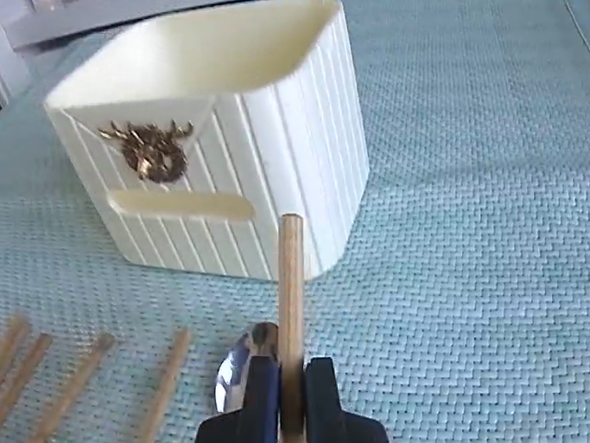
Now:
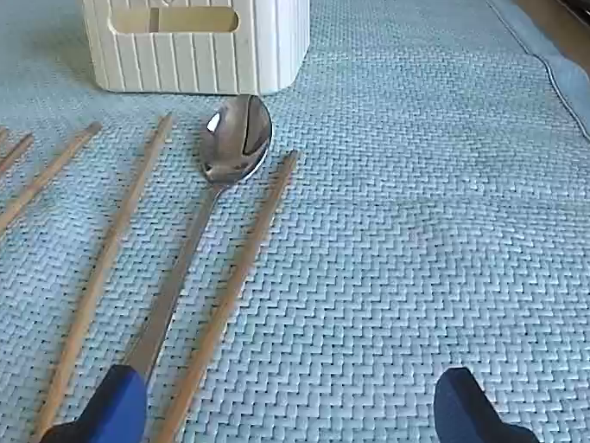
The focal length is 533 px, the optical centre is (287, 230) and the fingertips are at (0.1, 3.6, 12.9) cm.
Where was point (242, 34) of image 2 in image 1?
[261, 222]
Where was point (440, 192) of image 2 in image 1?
out of view
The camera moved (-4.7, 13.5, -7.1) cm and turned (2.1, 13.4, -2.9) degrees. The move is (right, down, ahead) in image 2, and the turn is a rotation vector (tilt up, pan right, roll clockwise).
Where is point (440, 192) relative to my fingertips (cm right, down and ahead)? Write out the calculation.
Match in image 1: out of view, so can't triangulate
Depth by eye ~ 28.6 cm
Right of the camera ~ 8.4 cm
Down from the camera ~ -2.1 cm
Offset = (right, down, depth) - fingertips = (8.4, -2.1, 28.6) - (0.1, 3.6, 12.9) = (8.3, -5.7, 15.7) cm
Between the fingers? no
